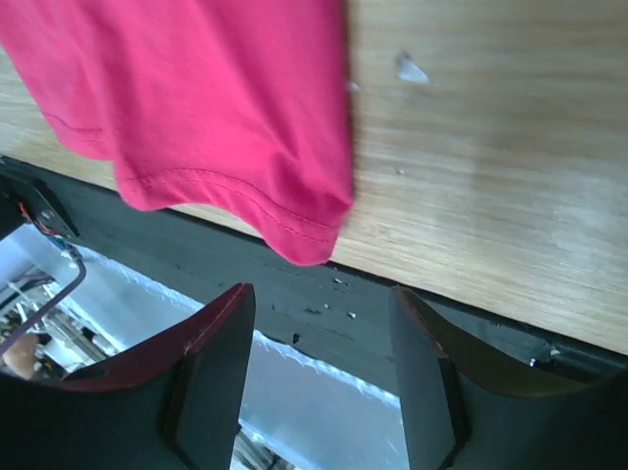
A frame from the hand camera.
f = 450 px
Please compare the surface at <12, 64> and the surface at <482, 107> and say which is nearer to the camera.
surface at <482, 107>
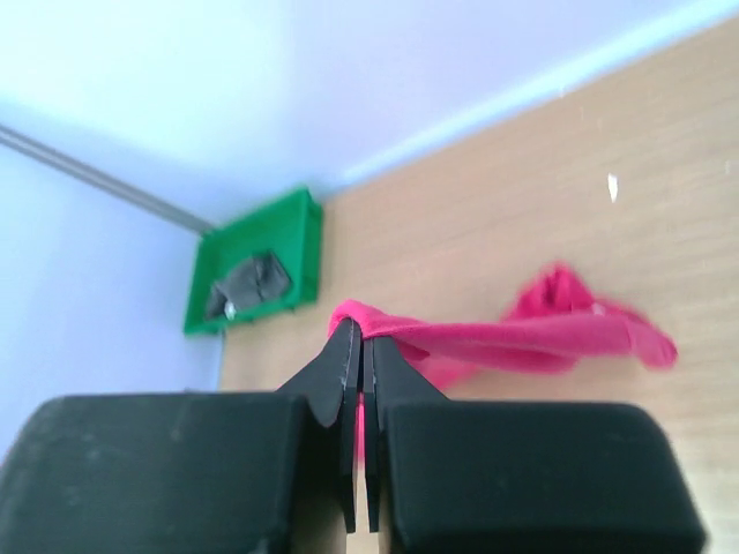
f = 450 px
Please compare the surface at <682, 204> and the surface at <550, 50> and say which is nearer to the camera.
surface at <682, 204>
